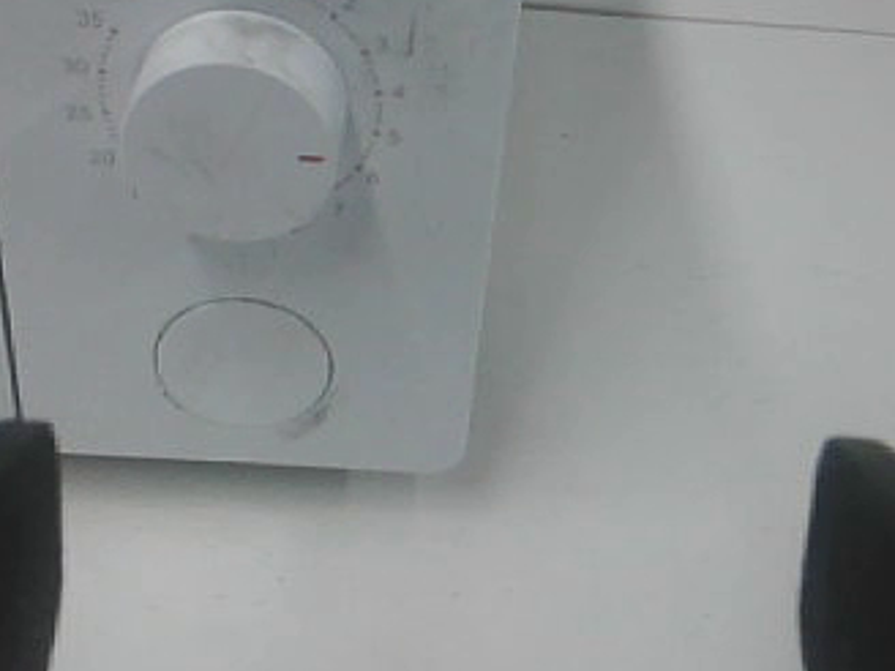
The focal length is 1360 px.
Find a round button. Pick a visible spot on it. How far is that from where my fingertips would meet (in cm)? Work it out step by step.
Where the fingertips would meet: pixel (449, 526), depth ~ 12.0 cm
Round button: pixel (238, 358), depth ~ 27.3 cm
Ahead = object depth - fingertip depth = 27.3 - 12.0 = 15.3 cm
Right of the fingertips ~ -4.2 cm
Down from the fingertips ~ 0.6 cm
Distance = sqrt(ahead**2 + right**2 + down**2) = sqrt(15.3**2 + (-4.2)**2 + 0.6**2) = 15.9 cm
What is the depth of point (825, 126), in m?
0.450
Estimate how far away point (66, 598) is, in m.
0.281
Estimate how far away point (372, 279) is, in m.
0.261
